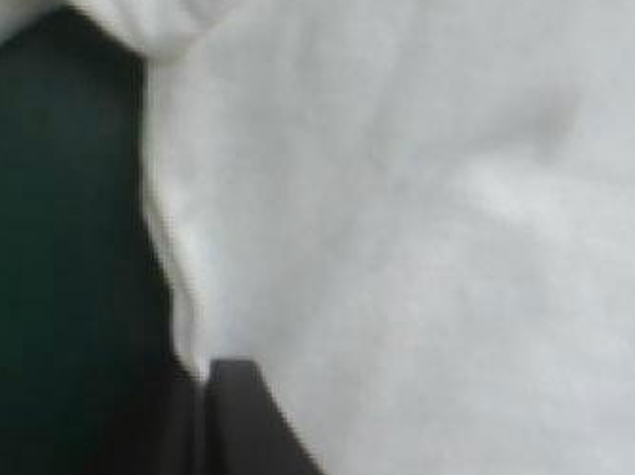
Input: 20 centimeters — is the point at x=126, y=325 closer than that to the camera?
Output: Yes.
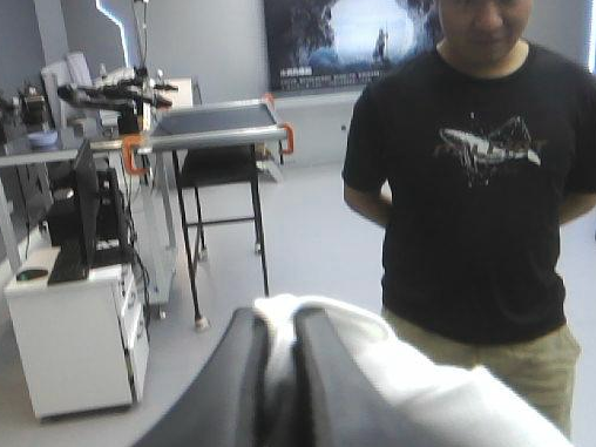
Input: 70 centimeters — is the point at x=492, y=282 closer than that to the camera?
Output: No.
